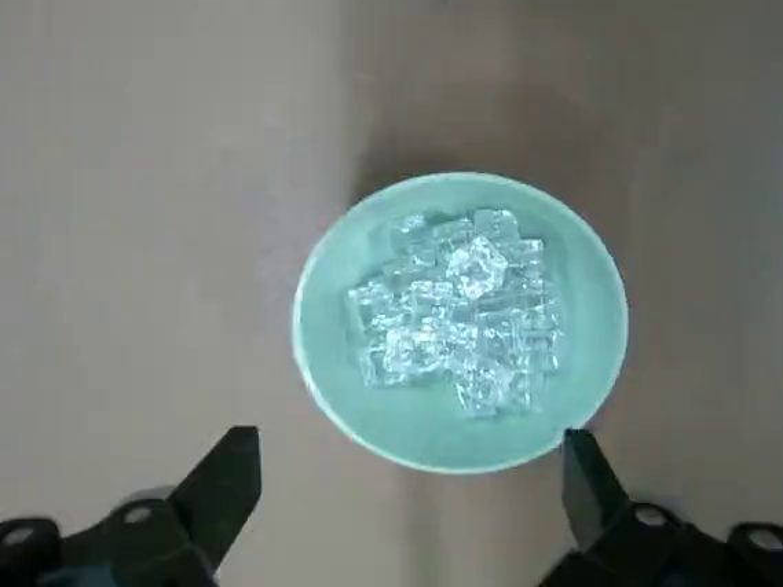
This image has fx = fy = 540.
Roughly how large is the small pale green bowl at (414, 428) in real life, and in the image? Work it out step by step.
True size ≈ 13.7 cm
Opposite edges: (292, 323), (626, 323)
Size in the image = 626 - 292 = 334 px
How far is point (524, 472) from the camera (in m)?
0.30
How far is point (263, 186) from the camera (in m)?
0.25
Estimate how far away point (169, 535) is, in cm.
9.0
